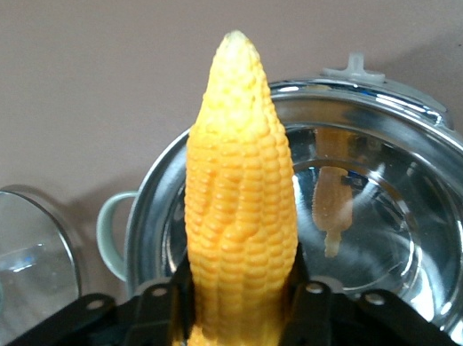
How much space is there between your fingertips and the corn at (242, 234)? 5.0 centimetres in a straight line.
